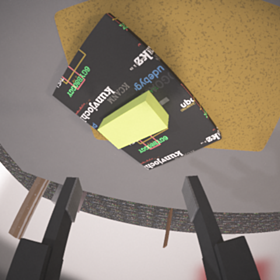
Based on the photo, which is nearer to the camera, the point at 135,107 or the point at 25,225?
the point at 135,107

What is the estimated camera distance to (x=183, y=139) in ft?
0.727

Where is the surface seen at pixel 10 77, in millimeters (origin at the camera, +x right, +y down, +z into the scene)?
(-233, -114, 208)

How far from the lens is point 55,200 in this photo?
214.1 centimetres

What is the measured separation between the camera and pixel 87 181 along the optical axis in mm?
425

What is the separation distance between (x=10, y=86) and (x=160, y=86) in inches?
10.89

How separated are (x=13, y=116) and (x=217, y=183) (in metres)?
0.476

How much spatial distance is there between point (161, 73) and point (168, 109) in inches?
1.87

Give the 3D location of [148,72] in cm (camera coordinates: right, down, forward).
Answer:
(1.0, -7.2, 16.2)

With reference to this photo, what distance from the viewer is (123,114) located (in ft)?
0.591

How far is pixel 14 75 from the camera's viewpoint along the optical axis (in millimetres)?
203

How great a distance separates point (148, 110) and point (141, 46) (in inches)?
2.68

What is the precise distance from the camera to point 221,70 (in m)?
0.153

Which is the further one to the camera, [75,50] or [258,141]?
[258,141]

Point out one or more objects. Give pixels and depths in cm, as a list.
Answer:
- book (123, 78): 17.3 cm
- block (135, 120): 18.4 cm

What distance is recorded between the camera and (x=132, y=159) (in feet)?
0.992

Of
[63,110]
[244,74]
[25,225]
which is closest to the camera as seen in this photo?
[244,74]

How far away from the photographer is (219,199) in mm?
359
